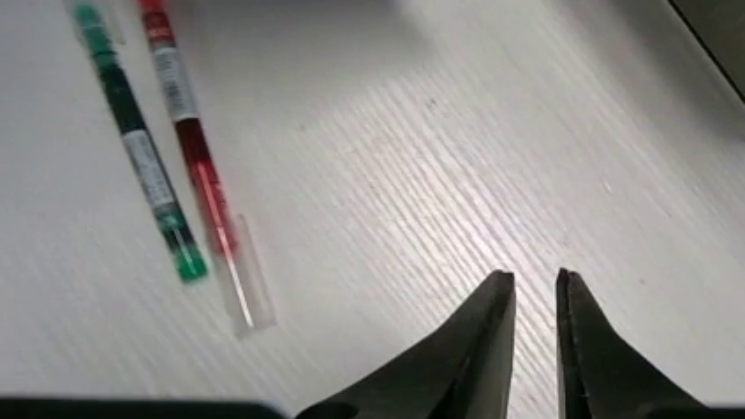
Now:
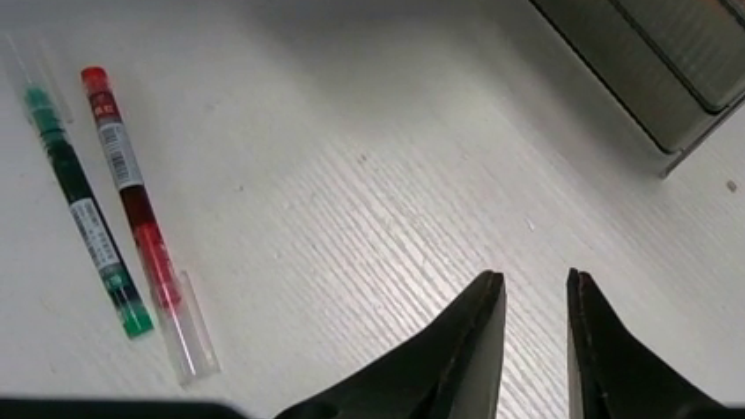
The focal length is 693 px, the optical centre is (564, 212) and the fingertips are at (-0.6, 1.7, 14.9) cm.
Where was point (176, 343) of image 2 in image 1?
[232, 291]
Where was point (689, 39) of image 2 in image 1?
out of view
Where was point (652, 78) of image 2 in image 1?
out of view
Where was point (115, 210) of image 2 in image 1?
[169, 144]
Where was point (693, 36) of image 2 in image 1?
out of view
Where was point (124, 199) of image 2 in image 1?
[179, 133]
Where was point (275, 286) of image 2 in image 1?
[336, 235]
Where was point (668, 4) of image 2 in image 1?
out of view
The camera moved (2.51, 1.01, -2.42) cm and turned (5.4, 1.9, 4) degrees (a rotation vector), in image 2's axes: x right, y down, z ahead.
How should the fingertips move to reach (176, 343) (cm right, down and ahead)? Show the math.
In image 1: (232, 291)
Lens distortion: small
Without the rotation = (232, 291) rotated by (-5.4, -1.9, -4) degrees = (206, 385)
Parallax in y = 385 - 343 = 42 px
Pixels from centre = 385 - 212 = 173 px
Depth = (focal length × move down - pixels from centre × move ahead) / parallax = (693 × 1.01 - 173 × (-2.42)) / 42 = (699.93 - (-418.66)) / 42 = 1118.59 / 42 = 26.6 cm
Right of the camera ≈ -15.0 cm
Down from the camera ≈ 5.1 cm
From the fingertips = (right, down, depth) - fingertips = (-15.0, 5.1, 26.6) - (-0.6, 1.7, 14.9) = (-14.4, 3.4, 11.7) cm
Would closing now pinch that exact spot? no
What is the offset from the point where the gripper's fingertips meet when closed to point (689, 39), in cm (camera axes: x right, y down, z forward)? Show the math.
In image 1: out of view, so can't triangulate
Depth ≈ 30.5 cm
Right of the camera = (x - centre x) × depth / focal length = (689 - 564) × 30.5 / 693 = 5.5 cm
Down from the camera = (y - centre y) × depth / focal length = (39 - 212) × 30.5 / 693 = -7.6 cm
From the fingertips = (right, down, depth) - fingertips = (5.5, -7.6, 30.5) - (-0.6, 1.7, 14.9) = (6.1, -9.3, 15.6) cm
Would closing now pinch that exact spot? no
